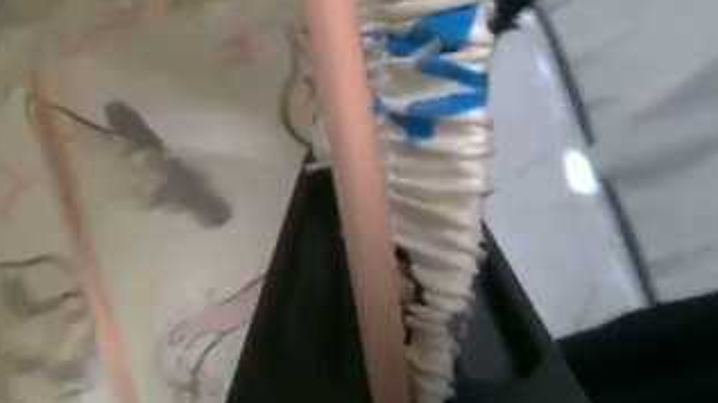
Q: How far away does pixel (594, 223) sit from the point where this was shot?
a) 1.09 metres
b) 1.57 metres
A: b) 1.57 metres
Q: Next, the distance between pixel (551, 295) and pixel (558, 64).
a) 0.39 metres
b) 0.26 metres
c) 0.59 metres
A: c) 0.59 metres
Q: I wonder if pixel (701, 96) is further away from the camera than pixel (558, 64).
a) Yes
b) No
A: b) No
Q: What's the range from the camera to pixel (707, 157)?
a) 0.81 metres
b) 1.46 metres
A: b) 1.46 metres
Q: Quick one: depth of pixel (605, 250)?
a) 1.01 metres
b) 1.55 metres
A: b) 1.55 metres
Q: How far back from the lens is pixel (551, 295)?
a) 0.74 metres
b) 1.43 metres
c) 5.36 metres
d) 2.77 metres
A: b) 1.43 metres
Q: What is the depth value of pixel (603, 28)?
a) 0.97 metres
b) 1.65 metres
c) 2.79 metres
d) 0.57 metres
A: b) 1.65 metres
